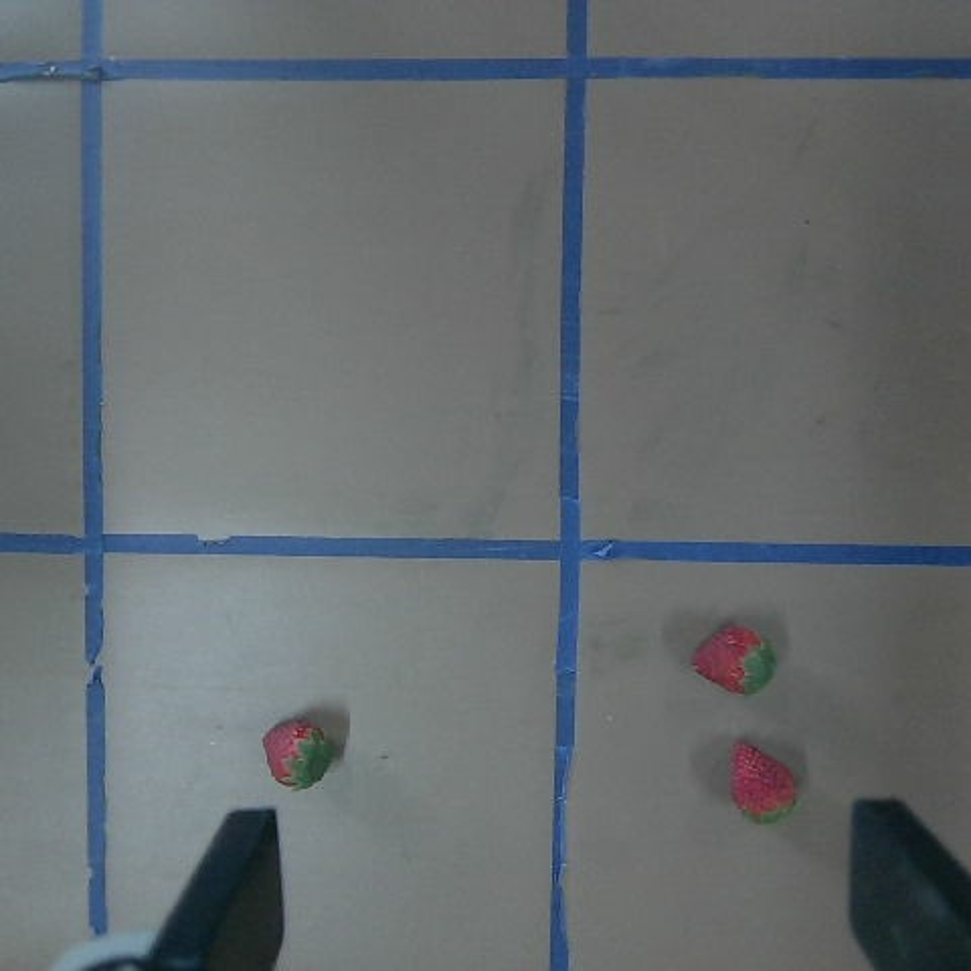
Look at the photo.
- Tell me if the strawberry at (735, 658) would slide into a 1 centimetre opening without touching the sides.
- No
